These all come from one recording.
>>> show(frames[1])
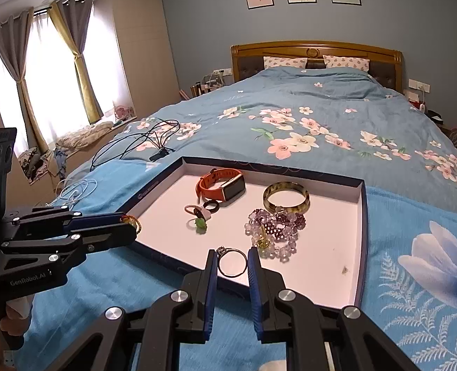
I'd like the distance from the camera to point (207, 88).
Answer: around 2.401 meters
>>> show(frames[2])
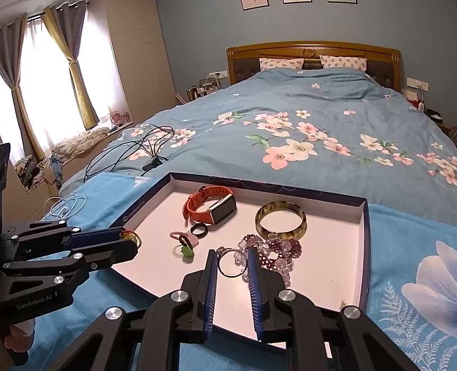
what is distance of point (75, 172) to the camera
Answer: around 1.755 meters
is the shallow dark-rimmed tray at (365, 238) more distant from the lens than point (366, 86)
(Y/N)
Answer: N
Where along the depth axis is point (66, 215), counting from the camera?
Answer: around 0.360 meters
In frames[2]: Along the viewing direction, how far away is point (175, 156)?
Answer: around 0.643 meters
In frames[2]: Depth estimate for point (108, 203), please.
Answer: around 0.358 meters
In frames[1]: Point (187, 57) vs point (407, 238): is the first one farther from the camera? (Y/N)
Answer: Y
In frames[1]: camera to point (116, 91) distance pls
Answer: around 2.243 meters
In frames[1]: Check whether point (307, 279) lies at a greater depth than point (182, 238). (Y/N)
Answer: N
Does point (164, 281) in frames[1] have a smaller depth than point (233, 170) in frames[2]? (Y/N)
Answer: Y
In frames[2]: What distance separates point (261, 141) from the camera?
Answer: around 0.565 meters
